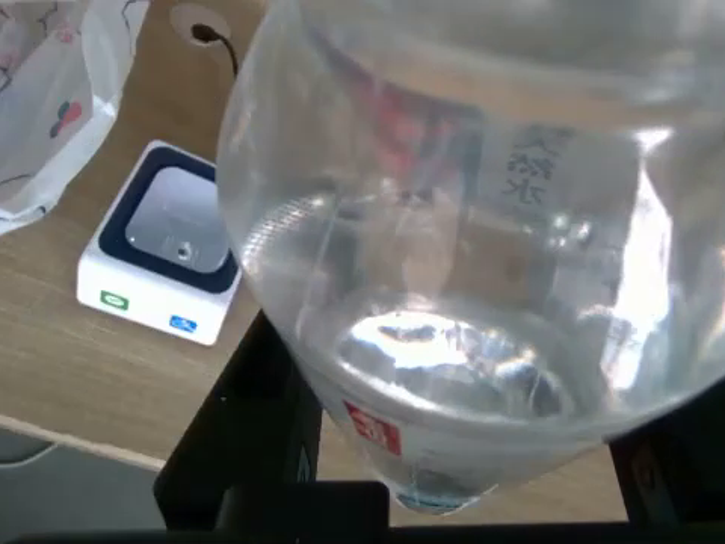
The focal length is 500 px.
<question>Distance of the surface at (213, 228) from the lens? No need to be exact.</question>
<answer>13 inches</answer>
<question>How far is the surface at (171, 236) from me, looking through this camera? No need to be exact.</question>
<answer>13 inches</answer>
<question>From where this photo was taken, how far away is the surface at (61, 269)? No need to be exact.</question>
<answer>14 inches</answer>
